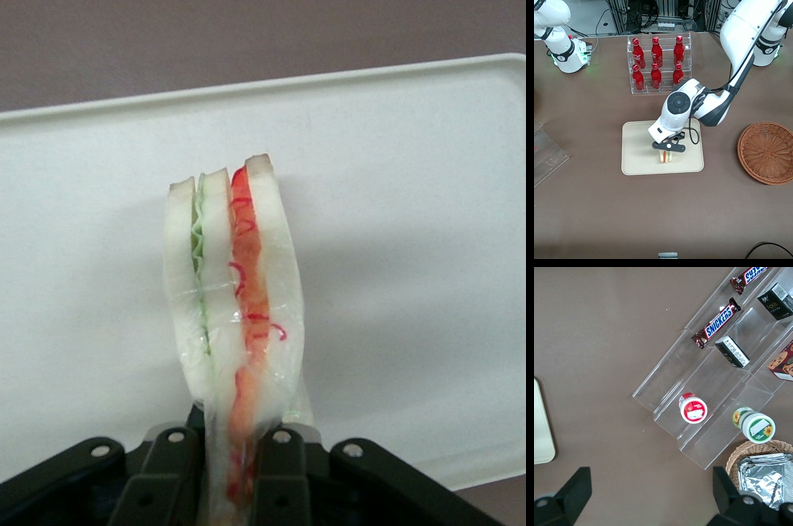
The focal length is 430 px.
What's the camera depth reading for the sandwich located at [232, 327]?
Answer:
About 14.4 cm
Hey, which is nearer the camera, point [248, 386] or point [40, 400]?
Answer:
Point [248, 386]
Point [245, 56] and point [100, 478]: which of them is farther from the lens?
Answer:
Point [245, 56]
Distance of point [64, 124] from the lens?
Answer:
About 22.2 cm
